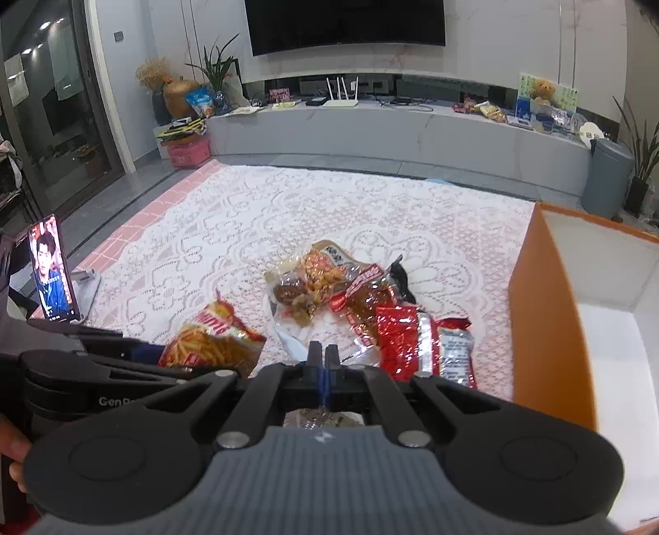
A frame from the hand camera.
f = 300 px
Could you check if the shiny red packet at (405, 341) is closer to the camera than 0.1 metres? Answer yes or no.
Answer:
no
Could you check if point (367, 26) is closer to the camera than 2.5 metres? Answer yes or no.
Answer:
yes
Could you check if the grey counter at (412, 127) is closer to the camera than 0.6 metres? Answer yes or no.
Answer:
no
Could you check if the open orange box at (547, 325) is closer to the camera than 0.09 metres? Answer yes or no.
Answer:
no
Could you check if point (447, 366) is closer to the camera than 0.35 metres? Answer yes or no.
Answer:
yes
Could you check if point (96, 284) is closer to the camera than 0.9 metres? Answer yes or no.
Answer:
yes
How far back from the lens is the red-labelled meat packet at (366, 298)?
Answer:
0.31 metres
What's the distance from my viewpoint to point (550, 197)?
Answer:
1.29 metres
